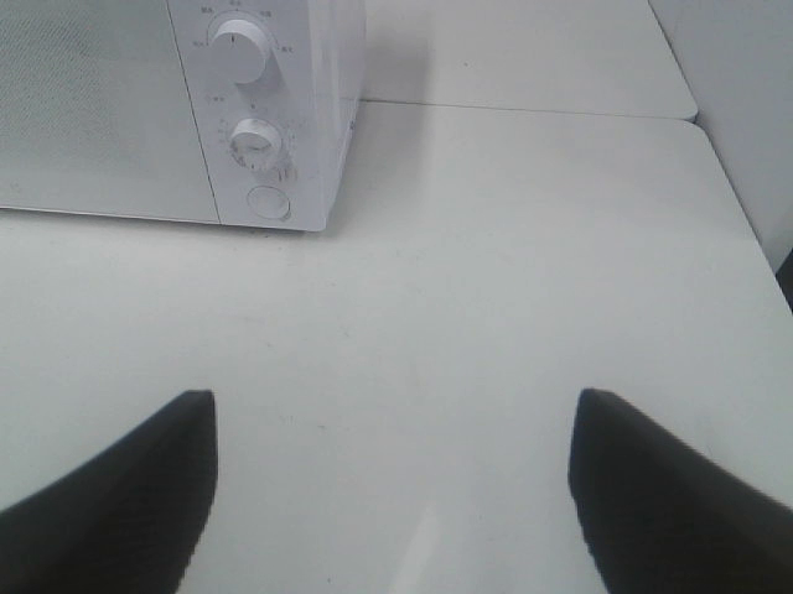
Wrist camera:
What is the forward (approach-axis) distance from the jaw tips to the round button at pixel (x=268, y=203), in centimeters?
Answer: The round button at pixel (x=268, y=203): 40.8 cm.
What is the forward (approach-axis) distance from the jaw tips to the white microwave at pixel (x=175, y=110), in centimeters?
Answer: The white microwave at pixel (x=175, y=110): 37.8 cm.
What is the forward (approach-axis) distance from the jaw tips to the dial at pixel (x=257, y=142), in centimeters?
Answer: The dial at pixel (x=257, y=142): 36.1 cm.
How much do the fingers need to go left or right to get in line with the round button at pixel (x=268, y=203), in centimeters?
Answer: 10.0 cm left.
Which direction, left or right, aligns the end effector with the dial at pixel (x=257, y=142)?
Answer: Should be left.
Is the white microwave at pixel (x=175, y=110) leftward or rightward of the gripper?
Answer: Left, I think.
